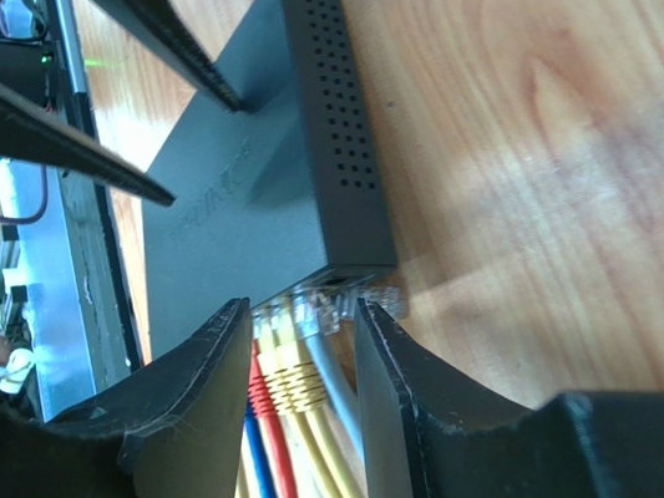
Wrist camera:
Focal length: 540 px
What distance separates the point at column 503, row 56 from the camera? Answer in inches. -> 5.4 inches.
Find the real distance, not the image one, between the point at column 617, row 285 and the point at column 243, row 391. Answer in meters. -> It comes to 0.088 meters.
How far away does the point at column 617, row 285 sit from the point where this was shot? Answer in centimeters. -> It's about 11.9 centimeters away.
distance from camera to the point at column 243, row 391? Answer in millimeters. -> It's about 129 millimeters away.
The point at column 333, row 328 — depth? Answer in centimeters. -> Looks like 17.0 centimeters.
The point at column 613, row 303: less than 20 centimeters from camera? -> Yes
